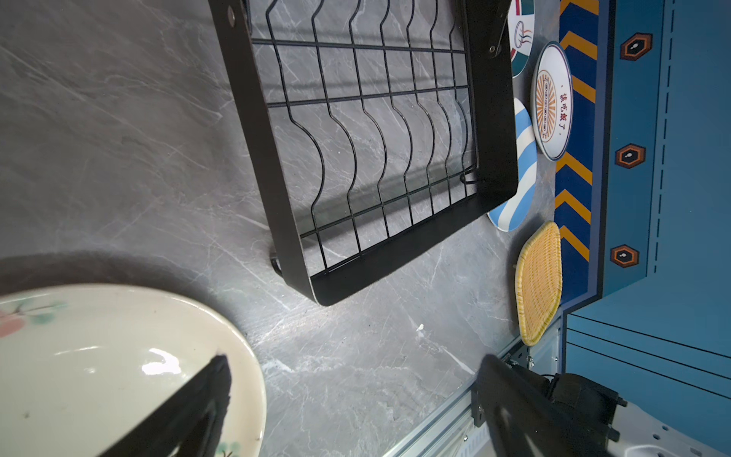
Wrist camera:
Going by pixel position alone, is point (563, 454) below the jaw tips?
Yes.
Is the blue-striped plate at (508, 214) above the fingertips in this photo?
Yes.
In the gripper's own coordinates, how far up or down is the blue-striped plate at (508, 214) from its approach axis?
9.5 centimetres down.
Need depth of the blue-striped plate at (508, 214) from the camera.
43.7 centimetres.
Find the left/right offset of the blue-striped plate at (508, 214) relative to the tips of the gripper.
26.6 centimetres to the right.
